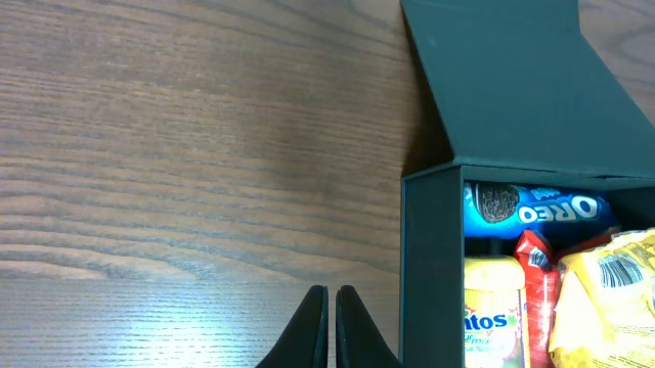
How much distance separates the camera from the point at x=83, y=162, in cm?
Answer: 23.4 centimetres.
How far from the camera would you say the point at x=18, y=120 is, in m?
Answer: 0.228 metres.
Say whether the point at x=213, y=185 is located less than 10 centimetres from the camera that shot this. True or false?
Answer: False.
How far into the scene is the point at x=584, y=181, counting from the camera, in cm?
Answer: 25.2 centimetres.
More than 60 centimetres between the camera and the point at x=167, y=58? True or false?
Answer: False.
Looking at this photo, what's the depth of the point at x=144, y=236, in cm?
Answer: 23.8 centimetres.
